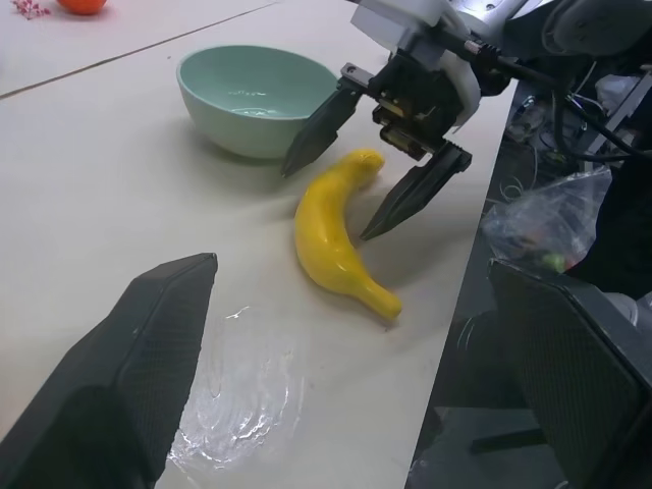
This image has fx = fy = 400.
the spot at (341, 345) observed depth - 225 mm
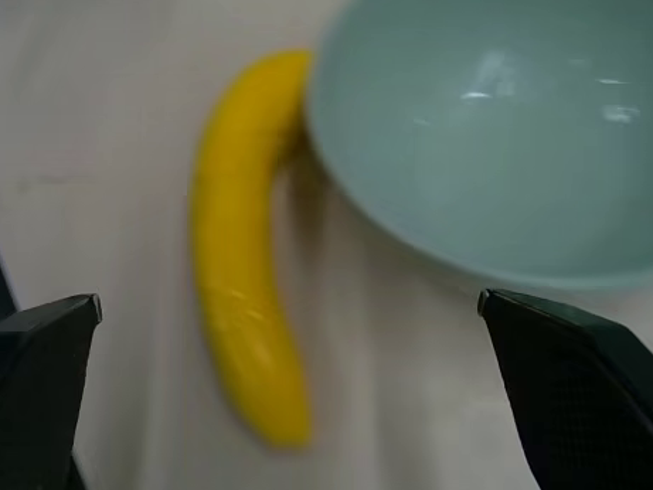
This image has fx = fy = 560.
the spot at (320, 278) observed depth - 205 mm
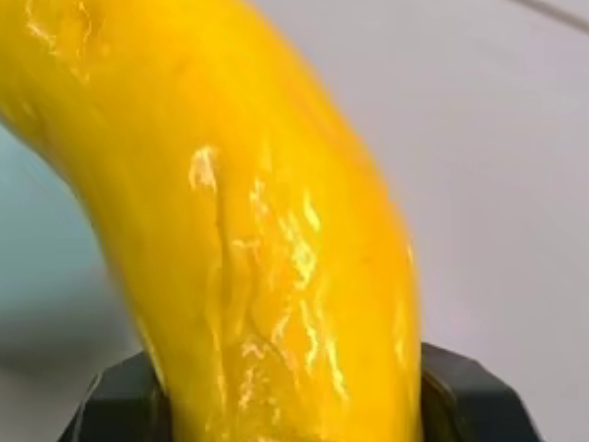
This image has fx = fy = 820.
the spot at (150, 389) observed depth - 76 mm
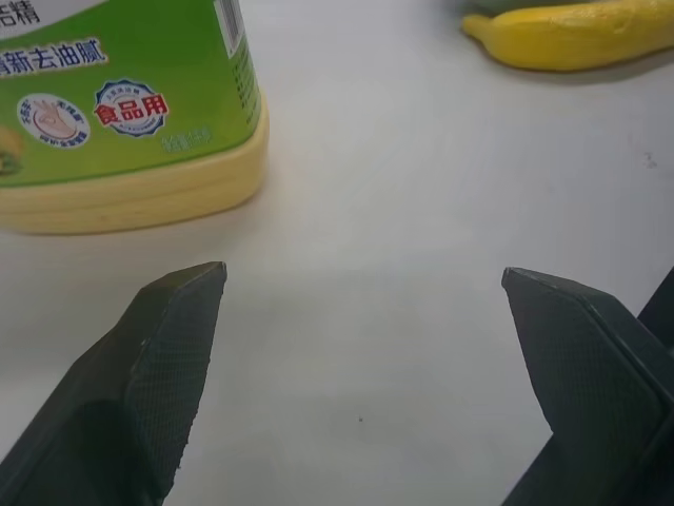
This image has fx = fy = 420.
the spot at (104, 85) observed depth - 151 mm
